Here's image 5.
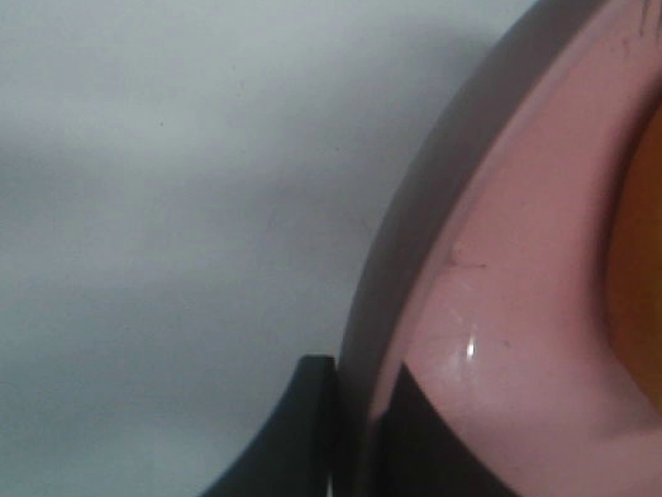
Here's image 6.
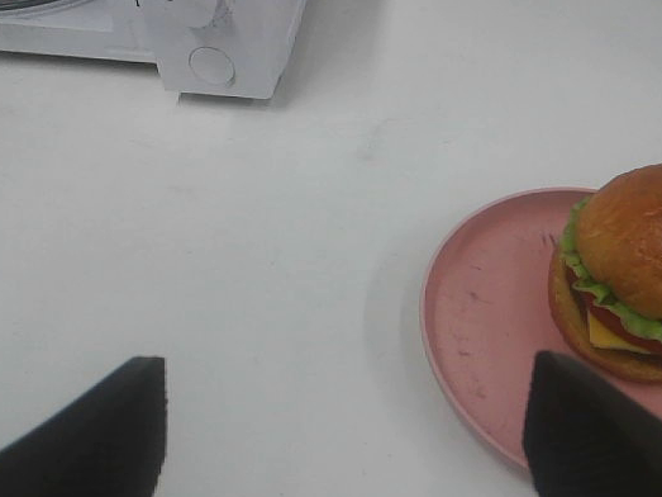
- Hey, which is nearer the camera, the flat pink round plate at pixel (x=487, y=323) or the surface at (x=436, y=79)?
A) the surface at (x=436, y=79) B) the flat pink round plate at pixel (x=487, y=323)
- B)
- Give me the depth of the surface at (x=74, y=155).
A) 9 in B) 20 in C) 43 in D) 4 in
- B)
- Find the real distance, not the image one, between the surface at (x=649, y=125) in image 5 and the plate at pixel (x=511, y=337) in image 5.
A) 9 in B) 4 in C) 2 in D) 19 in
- C)
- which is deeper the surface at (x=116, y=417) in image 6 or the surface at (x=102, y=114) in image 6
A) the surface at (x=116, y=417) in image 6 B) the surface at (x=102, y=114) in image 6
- B)
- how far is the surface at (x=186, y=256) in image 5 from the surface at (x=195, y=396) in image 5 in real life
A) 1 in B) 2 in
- B)
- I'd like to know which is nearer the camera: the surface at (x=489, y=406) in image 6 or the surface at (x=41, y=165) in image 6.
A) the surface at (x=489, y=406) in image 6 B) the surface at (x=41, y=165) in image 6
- A)
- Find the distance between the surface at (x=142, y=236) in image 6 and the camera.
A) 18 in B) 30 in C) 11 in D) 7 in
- A)
